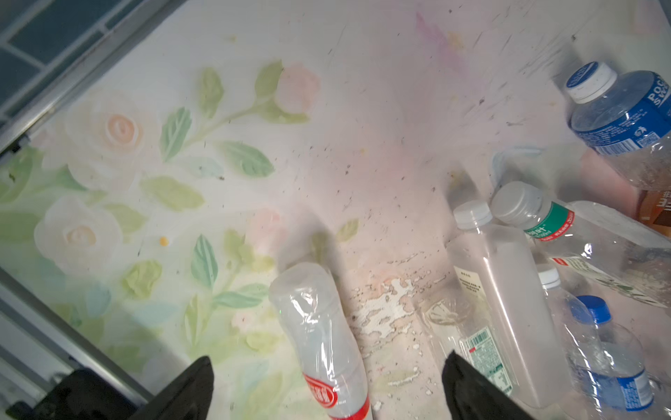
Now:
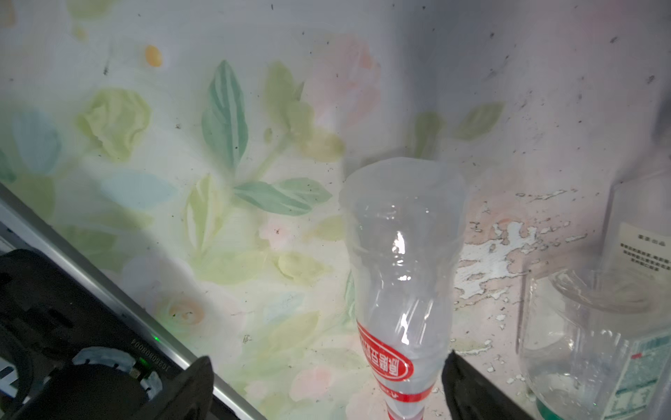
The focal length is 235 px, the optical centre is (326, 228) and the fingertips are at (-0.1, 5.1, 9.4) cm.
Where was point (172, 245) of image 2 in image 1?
[176, 344]
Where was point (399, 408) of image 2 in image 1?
out of view
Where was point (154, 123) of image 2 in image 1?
[164, 273]
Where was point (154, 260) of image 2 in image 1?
[164, 358]
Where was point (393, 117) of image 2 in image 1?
[298, 239]
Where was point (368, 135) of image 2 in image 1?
[286, 251]
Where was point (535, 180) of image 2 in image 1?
[395, 252]
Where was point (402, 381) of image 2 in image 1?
[335, 405]
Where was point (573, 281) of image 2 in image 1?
[443, 309]
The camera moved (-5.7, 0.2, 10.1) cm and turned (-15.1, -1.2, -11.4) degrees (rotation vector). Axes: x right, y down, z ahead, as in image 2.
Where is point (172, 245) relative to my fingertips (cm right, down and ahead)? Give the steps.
In image 1: (176, 344)
Lens distortion: small
Corrected for the turn = (176, 344) rotated by (15.1, 1.2, 11.4) degrees = (181, 246)
Shift in x = 181 - 172 = 9 px, too small to triangulate
Depth by eye: about 15.1 cm
Right of the camera = (x - centre x) * depth / focal length = (172 - 326) * 15.1 / 235 = -9.9 cm
Down from the camera = (y - centre y) * depth / focal length = (245 - 228) * 15.1 / 235 = 1.1 cm
From the fingertips = (right, down, depth) - fingertips = (-9.9, 1.1, 15.1) - (-0.1, 5.1, 9.4) = (-9.8, -4.0, 5.7) cm
Between the fingers? no
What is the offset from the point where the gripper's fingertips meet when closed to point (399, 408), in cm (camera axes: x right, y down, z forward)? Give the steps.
In image 1: out of view, so can't triangulate
Depth by eye: about 15.6 cm
Right of the camera: about 4.9 cm
Down from the camera: about 11.1 cm
From the fingertips = (right, down, depth) - fingertips = (4.9, 11.1, 15.6) - (-0.1, 5.1, 9.4) = (5.0, 6.0, 6.2) cm
Between the fingers? no
